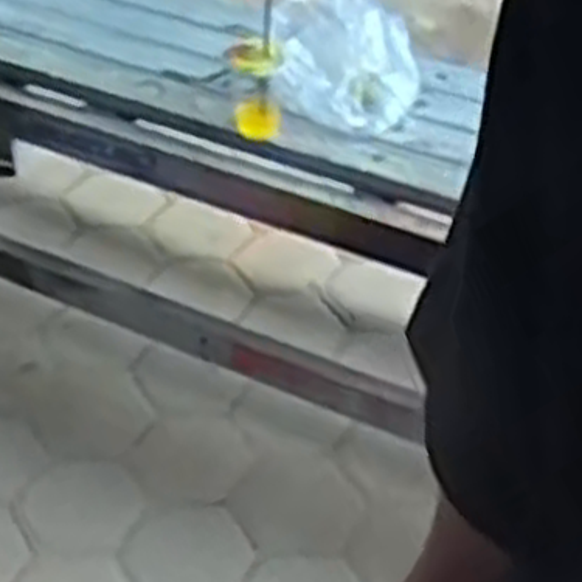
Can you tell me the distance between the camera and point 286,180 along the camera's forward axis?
164.5cm

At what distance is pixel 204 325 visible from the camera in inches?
73.62

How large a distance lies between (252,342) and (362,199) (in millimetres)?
389

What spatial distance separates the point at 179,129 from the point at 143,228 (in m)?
0.62

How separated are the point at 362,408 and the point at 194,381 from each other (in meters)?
0.29

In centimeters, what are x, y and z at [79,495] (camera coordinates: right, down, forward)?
(-33.4, 32.4, 181.0)

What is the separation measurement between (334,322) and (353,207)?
1.846 ft

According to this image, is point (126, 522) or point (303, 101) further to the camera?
point (126, 522)

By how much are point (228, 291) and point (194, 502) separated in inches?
20.09

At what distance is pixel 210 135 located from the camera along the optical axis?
169.1 centimetres

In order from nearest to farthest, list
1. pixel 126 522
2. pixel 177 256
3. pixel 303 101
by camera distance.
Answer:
pixel 303 101
pixel 126 522
pixel 177 256

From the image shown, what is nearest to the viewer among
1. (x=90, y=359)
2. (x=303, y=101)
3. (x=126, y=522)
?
(x=303, y=101)

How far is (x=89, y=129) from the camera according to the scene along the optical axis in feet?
5.68

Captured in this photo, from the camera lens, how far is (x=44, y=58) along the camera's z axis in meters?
1.80

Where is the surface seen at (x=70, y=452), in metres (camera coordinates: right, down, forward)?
(-0.360, 0.263, 1.870)

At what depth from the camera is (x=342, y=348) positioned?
2.10 metres

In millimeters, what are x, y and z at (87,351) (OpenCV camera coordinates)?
(-352, 104, 1998)

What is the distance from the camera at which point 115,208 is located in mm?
2353

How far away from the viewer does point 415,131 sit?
1654 millimetres

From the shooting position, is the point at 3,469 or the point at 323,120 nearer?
the point at 323,120

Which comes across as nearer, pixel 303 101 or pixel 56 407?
pixel 303 101

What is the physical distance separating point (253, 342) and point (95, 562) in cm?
43.9

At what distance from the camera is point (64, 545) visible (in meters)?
1.74
